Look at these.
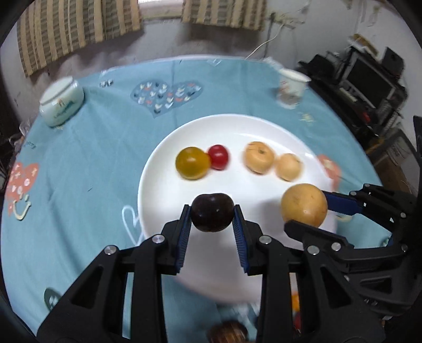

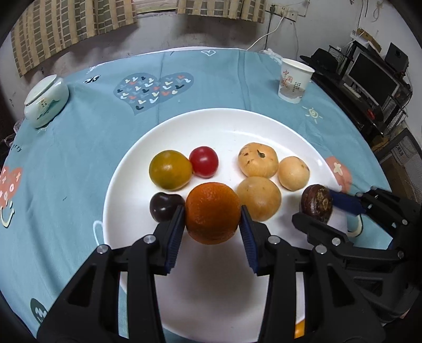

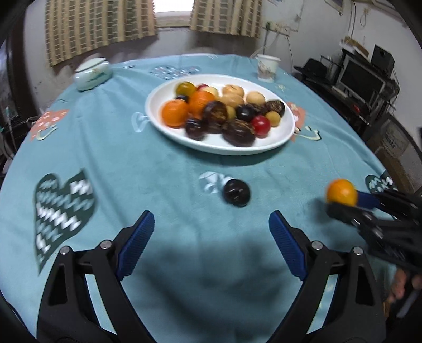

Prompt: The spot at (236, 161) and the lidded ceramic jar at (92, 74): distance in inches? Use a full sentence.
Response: The spot at (236, 161) and the lidded ceramic jar at (92, 74) sit about 19.3 in from each other.

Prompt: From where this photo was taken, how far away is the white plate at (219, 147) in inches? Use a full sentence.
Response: Along the camera's viewing axis, the white plate at (219, 147) is 7.0 in out.

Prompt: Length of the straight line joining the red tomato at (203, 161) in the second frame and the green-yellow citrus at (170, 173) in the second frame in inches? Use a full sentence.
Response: In the real scene, the red tomato at (203, 161) in the second frame and the green-yellow citrus at (170, 173) in the second frame are separated by 1.4 in, point to point.

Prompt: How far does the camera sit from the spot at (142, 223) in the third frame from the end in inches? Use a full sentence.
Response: From the lens, the spot at (142, 223) in the third frame from the end is about 5.6 in away.

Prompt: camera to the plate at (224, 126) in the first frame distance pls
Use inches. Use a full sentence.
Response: The range from the camera to the plate at (224, 126) in the first frame is 9.5 in.

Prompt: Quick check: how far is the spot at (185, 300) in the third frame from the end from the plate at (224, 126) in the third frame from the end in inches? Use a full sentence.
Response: A string stretched from the spot at (185, 300) in the third frame from the end to the plate at (224, 126) in the third frame from the end would measure 9.4 in.

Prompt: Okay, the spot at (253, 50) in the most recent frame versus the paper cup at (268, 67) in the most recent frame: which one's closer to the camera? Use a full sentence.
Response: Comparing the spot at (253, 50) in the most recent frame with the paper cup at (268, 67) in the most recent frame, the nearer to the camera is the paper cup at (268, 67) in the most recent frame.

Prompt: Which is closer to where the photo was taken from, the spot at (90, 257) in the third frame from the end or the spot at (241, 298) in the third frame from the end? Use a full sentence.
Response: Between the spot at (90, 257) in the third frame from the end and the spot at (241, 298) in the third frame from the end, the one more in the foreground is the spot at (241, 298) in the third frame from the end.

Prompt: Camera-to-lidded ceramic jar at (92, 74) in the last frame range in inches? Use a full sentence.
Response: Judging by eye, the lidded ceramic jar at (92, 74) in the last frame is 13.0 in from the camera.

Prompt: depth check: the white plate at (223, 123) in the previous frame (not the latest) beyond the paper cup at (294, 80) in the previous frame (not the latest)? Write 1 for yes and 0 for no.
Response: 0

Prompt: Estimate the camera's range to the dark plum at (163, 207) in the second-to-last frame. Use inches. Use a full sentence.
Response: Seen from the camera, the dark plum at (163, 207) in the second-to-last frame lies at a depth of 5.1 in.

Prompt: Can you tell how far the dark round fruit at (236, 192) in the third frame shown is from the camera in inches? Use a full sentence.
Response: Along the camera's viewing axis, the dark round fruit at (236, 192) in the third frame shown is 6.4 in out.

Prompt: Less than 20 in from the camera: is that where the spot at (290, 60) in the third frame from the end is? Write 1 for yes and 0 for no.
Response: 0

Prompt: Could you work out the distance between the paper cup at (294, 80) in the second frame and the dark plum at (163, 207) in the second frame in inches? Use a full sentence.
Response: Measured point to point, the paper cup at (294, 80) in the second frame and the dark plum at (163, 207) in the second frame are 11.9 in apart.

